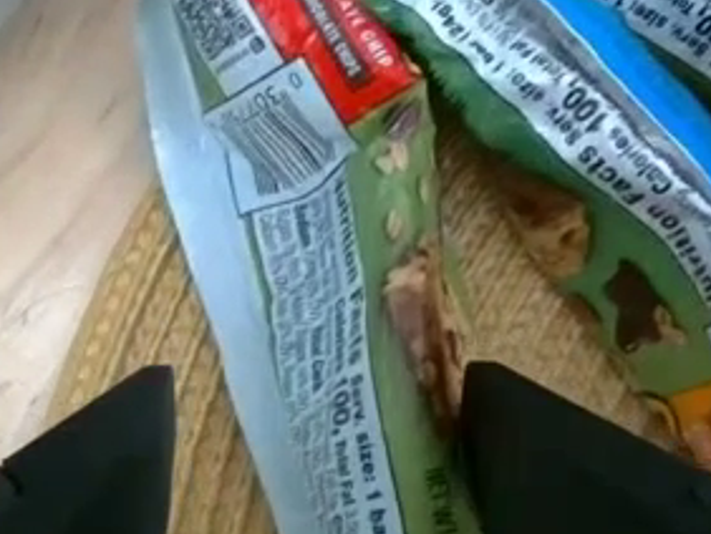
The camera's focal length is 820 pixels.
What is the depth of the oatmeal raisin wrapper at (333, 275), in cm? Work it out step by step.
Actual span ≈ 3.9 cm
Edges: (203, 298), (449, 255)
Apparent span = √((449 - 203)² + (298 - 255)²) = 250 px
Depth = focal length · actual span / apparent span = 820 · 3.9 / 250 = 12.8 cm
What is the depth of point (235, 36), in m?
0.122
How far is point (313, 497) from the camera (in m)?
0.114
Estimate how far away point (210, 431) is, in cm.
13.6
